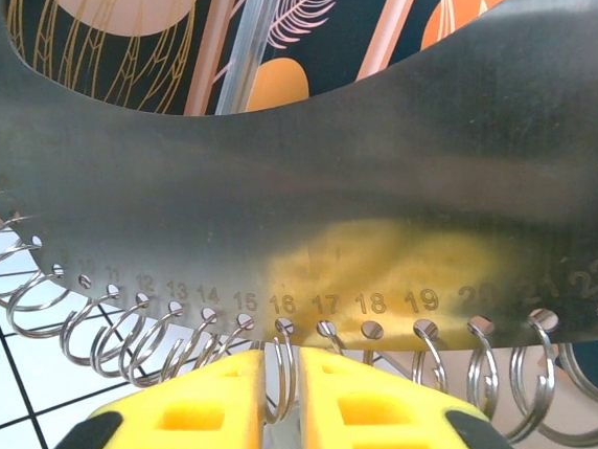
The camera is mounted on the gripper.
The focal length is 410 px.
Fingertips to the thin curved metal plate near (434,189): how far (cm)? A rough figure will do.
Approximately 5 centimetres.
